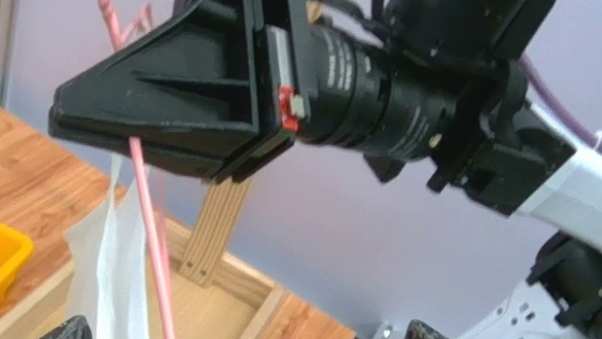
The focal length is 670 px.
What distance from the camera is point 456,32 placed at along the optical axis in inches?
13.15

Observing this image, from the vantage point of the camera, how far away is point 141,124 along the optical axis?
26.2 centimetres

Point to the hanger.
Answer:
(157, 274)

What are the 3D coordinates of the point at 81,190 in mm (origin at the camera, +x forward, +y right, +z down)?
(974, -326, 31)

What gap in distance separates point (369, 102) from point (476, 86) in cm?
6.7

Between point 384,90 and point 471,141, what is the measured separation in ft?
0.205

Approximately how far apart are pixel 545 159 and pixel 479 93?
63mm

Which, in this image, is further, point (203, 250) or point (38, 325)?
point (203, 250)

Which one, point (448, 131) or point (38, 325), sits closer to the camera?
point (448, 131)

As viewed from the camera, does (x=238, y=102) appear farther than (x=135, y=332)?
No

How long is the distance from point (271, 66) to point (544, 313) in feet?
1.278

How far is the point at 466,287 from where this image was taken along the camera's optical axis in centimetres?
90.5

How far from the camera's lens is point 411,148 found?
0.363 meters

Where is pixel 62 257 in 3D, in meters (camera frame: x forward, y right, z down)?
(0.850, -0.314, 0.114)

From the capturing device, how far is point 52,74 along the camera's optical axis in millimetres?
1045

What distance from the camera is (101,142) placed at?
266mm

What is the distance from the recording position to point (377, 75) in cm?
33.9

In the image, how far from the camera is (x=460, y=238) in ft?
2.885
